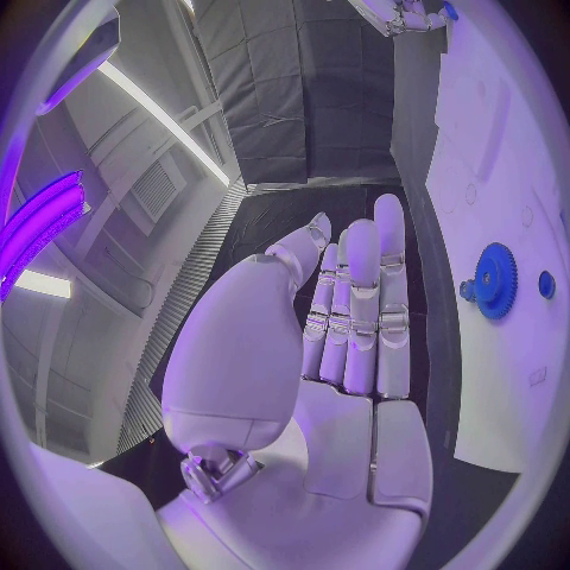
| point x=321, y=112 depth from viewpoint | 0.770 metres |
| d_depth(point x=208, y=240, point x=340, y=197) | 0.258 metres |
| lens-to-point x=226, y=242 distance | 1.168 metres |
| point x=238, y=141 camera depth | 1.049 metres |
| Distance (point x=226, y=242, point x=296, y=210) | 0.563 metres |
